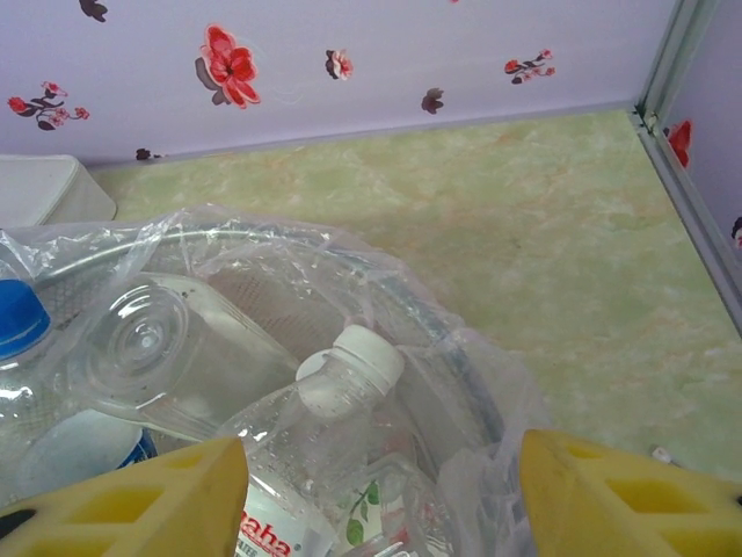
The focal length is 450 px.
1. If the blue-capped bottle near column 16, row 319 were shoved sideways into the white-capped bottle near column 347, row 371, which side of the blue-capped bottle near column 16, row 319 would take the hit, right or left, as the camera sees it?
right
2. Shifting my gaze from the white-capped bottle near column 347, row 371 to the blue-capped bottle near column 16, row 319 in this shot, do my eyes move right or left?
left
